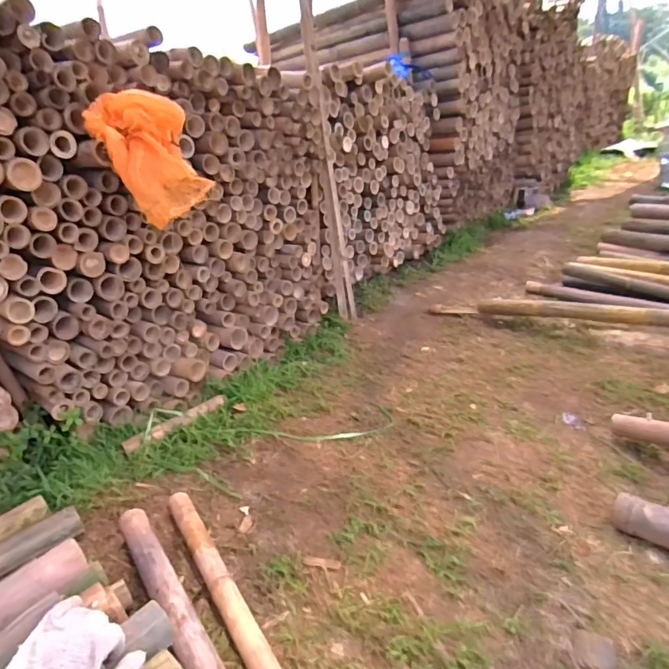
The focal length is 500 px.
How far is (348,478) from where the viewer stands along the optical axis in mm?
1408

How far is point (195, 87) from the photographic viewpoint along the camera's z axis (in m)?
1.667

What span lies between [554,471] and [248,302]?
52.75 inches

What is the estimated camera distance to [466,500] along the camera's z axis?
1283 mm

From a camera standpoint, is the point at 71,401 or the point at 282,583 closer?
the point at 282,583

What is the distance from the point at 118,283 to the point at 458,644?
4.642 feet

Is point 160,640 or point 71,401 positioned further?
point 71,401

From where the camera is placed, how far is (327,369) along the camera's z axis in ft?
6.857

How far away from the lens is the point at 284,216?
2219 mm

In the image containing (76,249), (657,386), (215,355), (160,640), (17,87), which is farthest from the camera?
(215,355)

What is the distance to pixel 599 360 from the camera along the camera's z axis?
1.900 metres

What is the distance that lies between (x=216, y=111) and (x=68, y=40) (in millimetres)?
543

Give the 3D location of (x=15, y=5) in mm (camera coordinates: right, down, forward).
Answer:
(-813, -839, 1265)

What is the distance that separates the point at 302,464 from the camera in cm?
149.1

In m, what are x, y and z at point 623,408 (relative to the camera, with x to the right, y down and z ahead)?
(0.956, 0.244, 1.642)

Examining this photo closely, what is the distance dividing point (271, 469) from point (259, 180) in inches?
46.19

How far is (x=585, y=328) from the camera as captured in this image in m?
2.209

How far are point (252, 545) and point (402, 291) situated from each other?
1.908m

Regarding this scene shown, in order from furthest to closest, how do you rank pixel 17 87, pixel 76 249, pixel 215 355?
1. pixel 215 355
2. pixel 76 249
3. pixel 17 87

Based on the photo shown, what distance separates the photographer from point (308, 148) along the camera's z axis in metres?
2.195

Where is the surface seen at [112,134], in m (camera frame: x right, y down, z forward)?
(-0.618, -0.558, 1.383)

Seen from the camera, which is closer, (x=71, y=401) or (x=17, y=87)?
(x=17, y=87)

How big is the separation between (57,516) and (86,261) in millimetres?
756
